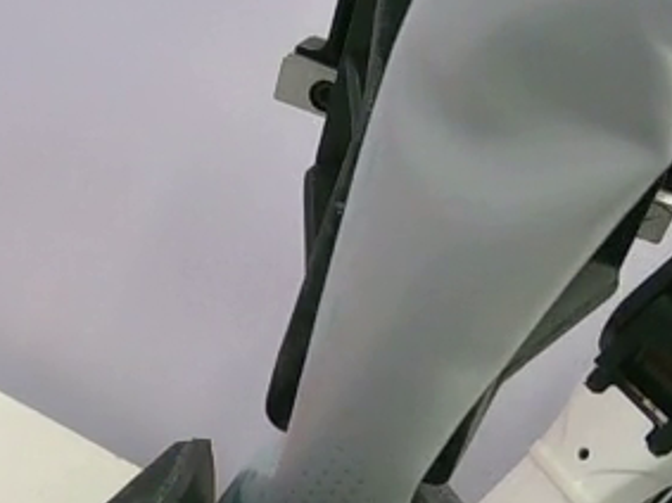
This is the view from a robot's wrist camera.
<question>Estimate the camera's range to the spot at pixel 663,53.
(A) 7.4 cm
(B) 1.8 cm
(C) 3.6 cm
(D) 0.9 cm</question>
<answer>(A) 7.4 cm</answer>
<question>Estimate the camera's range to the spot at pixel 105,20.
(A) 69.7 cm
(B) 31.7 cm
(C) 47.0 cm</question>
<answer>(A) 69.7 cm</answer>
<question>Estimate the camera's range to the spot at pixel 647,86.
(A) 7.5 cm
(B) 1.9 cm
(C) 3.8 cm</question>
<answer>(A) 7.5 cm</answer>
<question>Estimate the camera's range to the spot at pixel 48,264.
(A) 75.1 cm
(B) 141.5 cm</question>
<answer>(A) 75.1 cm</answer>
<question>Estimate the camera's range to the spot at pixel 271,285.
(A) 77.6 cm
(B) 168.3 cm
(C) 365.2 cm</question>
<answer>(A) 77.6 cm</answer>
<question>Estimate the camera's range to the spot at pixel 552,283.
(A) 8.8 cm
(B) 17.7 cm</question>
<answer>(A) 8.8 cm</answer>
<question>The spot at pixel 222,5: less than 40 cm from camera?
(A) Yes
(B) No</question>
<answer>(B) No</answer>
